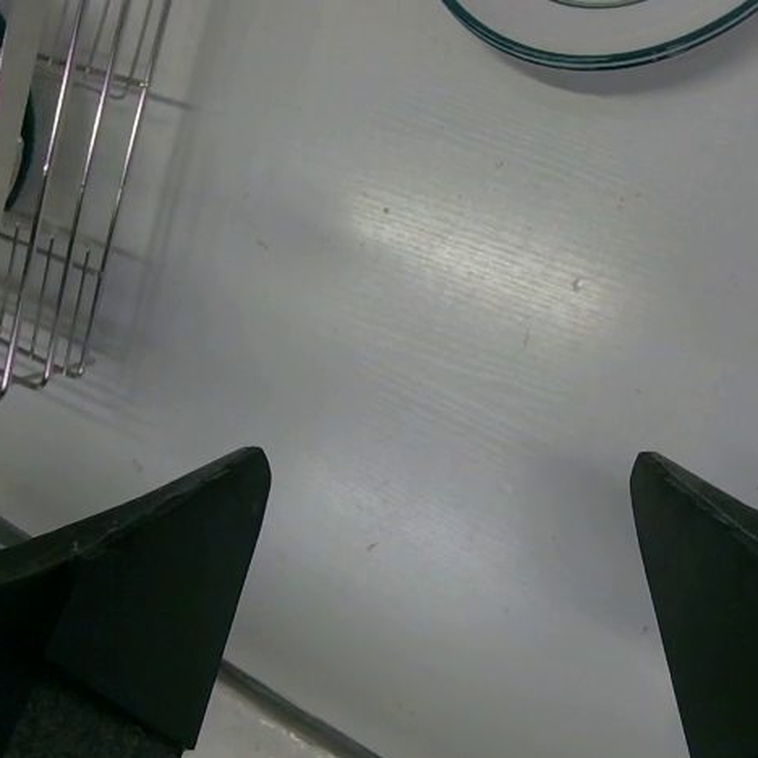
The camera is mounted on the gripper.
- How far in front of the end effector tip, along its axis, is the rack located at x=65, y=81?
[1] 138 mm
[2] 567 mm
[3] 1147 mm
[4] 280 mm
- 4
- Is the gripper pointing at the plate located at x=551, y=33 tightly enough, meaning within 30 mm?
[1] No
[2] Yes
- 1
- fingertips to the plate located at x=551, y=33, forward component along the gripper's pointing direction only?
[1] 893 mm
[2] 450 mm
[3] 227 mm
[4] 115 mm
- 3
- Figure out whether the rack lies left or right of the hand.
[1] right
[2] left
- 2
